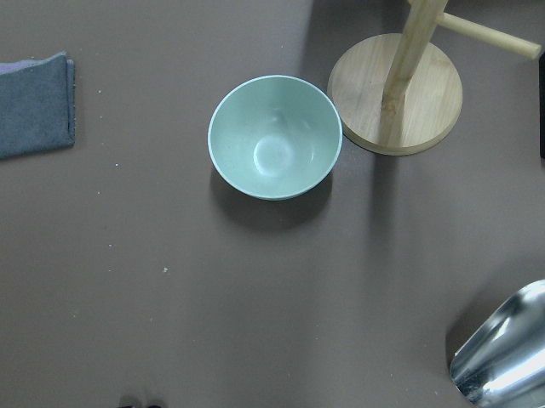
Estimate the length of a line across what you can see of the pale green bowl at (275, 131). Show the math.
Real size ~ 13.1 cm
Edges: (216, 166), (334, 107)
Size in pixels = sqrt((334 - 216)**2 + (166 - 107)**2) = 132 px
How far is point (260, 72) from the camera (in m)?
0.47
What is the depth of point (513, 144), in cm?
42.9
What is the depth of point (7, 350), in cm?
40.6
